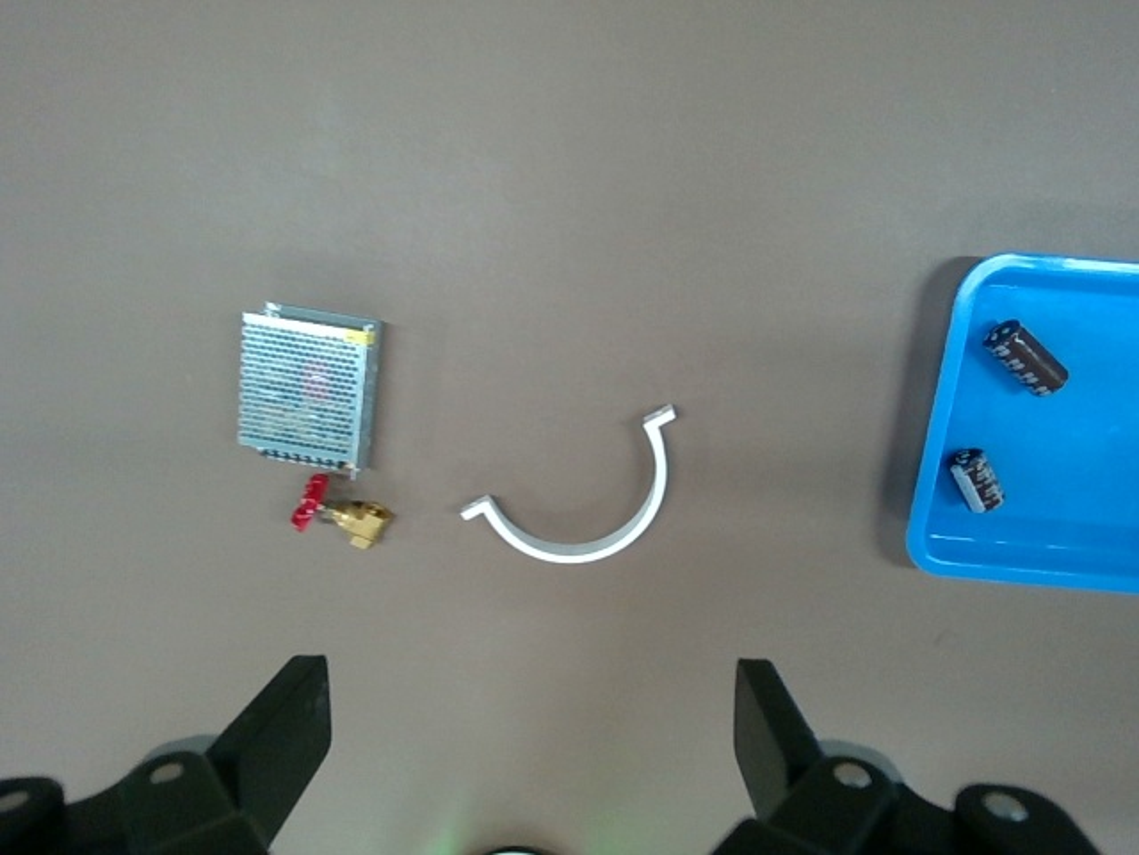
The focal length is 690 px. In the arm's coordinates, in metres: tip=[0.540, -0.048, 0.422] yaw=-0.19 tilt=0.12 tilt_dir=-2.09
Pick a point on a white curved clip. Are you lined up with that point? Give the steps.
White curved clip: pixel (563, 553)
Where the gripper would land: (582, 407)
Gap right in the picture ≈ -0.019 m
Gap up in the picture ≈ -0.126 m
Picture right, in the arm's axes = (cos(yaw), sin(yaw)) = (cos(-0.19), sin(-0.19)) = (0.982, -0.189)
Picture up, in the arm's axes = (-sin(yaw), cos(yaw)) = (0.189, 0.982)
Move = gap right × picture right + gap up × picture up = -0.019 × (0.982, -0.189) + (-0.126) × (0.189, 0.982) = (-0.042, -0.120) m
Target = tip + move = (0.540, -0.048) + (-0.042, -0.120) = (0.498, -0.168) m
Length of the move = √((-0.042)² + (-0.120)²) = 0.127 m
Lined up (within 0.02 m)? 0.127 ≥ 0.02, so no
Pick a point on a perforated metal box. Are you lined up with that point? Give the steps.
Perforated metal box: pixel (310, 364)
Where the gripper would land: (582, 407)
Gap right in the picture ≈ -0.215 m
Gap up in the picture ≈ 0.044 m
Picture right, in the arm's axes = (cos(yaw), sin(yaw)) = (cos(-0.19), sin(-0.19)) = (0.982, -0.189)
Picture up, in the arm's axes = (-sin(yaw), cos(yaw)) = (0.189, 0.982)
Move = gap right × picture right + gap up × picture up = -0.215 × (0.982, -0.189) + 0.044 × (0.189, 0.982) = (-0.203, 0.084) m
Target = tip + move = (0.540, -0.048) + (-0.203, 0.084) = (0.337, 0.036) m
Length of the move = √((-0.203)² + 0.084²) = 0.220 m
Lined up (within 0.02 m)? 0.220 ≥ 0.02, so no
